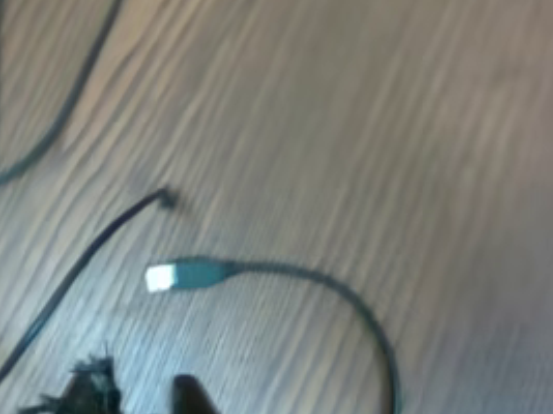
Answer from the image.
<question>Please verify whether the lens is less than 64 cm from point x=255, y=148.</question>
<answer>yes</answer>
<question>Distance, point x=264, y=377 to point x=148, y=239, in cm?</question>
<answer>9.9</answer>
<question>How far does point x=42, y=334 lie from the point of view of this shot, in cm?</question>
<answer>37.1</answer>
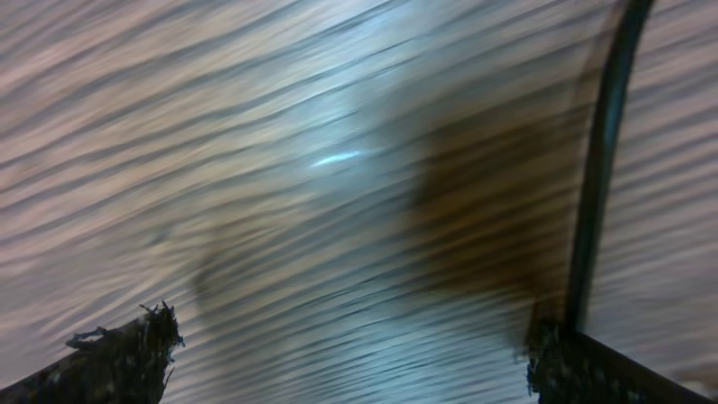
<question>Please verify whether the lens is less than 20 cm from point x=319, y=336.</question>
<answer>yes</answer>
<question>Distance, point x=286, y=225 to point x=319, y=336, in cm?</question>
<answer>3.6</answer>
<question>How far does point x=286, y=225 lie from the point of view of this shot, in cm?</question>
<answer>10.4</answer>
